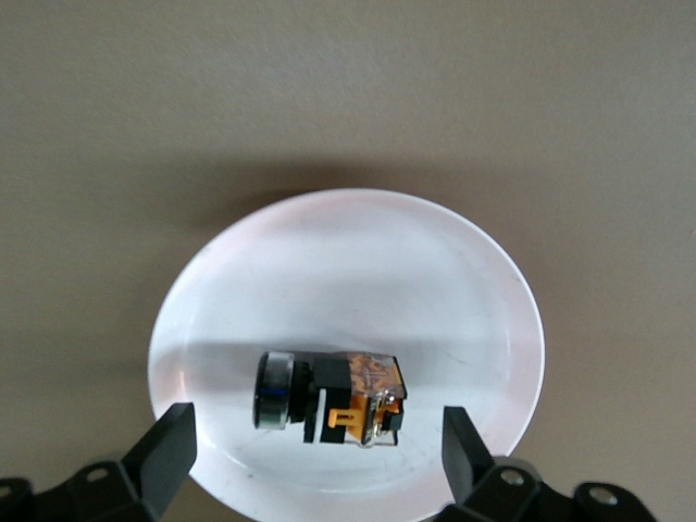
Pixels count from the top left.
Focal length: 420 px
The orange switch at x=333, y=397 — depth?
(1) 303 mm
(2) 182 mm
(2) 182 mm
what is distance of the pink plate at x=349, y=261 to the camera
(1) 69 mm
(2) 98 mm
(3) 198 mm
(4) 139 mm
(3) 198 mm
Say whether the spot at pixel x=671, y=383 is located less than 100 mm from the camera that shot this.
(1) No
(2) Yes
(1) No
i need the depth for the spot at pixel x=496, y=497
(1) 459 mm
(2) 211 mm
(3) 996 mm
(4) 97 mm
(4) 97 mm
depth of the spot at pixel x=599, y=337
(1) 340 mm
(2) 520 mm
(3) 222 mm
(3) 222 mm
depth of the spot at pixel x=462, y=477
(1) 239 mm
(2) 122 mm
(2) 122 mm
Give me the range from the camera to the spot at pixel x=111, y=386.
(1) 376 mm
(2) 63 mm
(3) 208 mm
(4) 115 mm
(3) 208 mm
